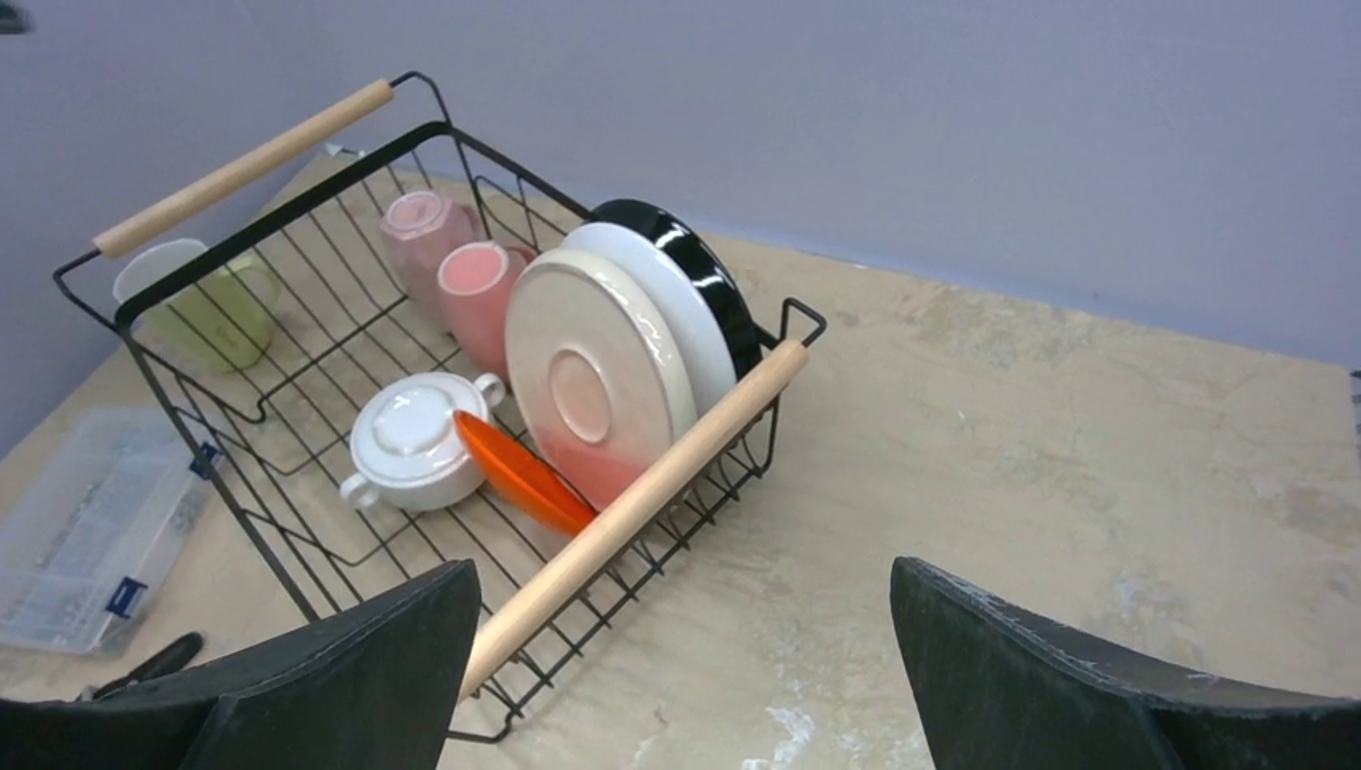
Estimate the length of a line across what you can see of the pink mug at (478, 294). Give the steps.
Physical size ≈ 9.6 cm
Edge pixels: (468, 354), (488, 240)
Apparent size = √((488 - 468)² + (354 - 240)²) = 116 px
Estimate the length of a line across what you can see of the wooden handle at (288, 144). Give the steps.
Physical size ≈ 24.8 cm
Edge pixels: (100, 250), (390, 88)
Apparent size = √((390 - 100)² + (250 - 88)²) = 332 px
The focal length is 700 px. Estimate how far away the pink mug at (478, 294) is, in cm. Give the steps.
Depth = focal length · physical size / apparent size = 700 · 9.6 / 116 = 57.9 cm
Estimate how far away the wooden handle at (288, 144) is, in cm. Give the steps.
Depth = focal length · physical size / apparent size = 700 · 24.8 / 332 = 52.3 cm
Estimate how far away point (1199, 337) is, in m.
0.597
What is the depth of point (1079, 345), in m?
0.606
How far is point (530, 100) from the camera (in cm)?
71.6
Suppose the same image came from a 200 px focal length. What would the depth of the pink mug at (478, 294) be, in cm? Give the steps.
Depth = focal length · physical size / apparent size = 200 · 9.6 / 116 = 16.6 cm
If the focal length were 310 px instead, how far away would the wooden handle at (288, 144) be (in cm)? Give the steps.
Depth = focal length · physical size / apparent size = 310 · 24.8 / 332 = 23.2 cm
